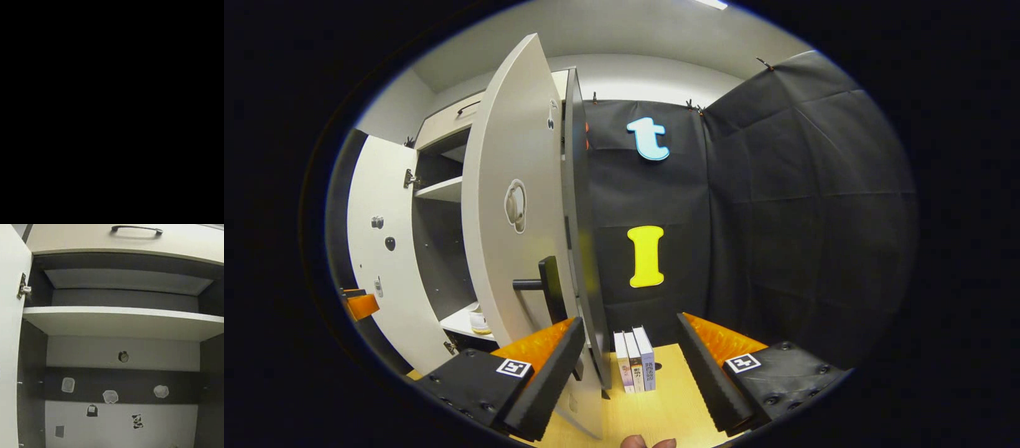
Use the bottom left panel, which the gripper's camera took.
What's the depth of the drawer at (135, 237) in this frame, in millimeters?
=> 471
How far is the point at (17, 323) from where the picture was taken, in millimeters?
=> 405
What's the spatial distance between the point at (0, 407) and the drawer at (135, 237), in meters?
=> 0.487
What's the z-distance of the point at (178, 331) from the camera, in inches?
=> 22.5
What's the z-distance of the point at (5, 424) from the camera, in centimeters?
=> 32.5
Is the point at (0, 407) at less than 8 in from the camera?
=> No
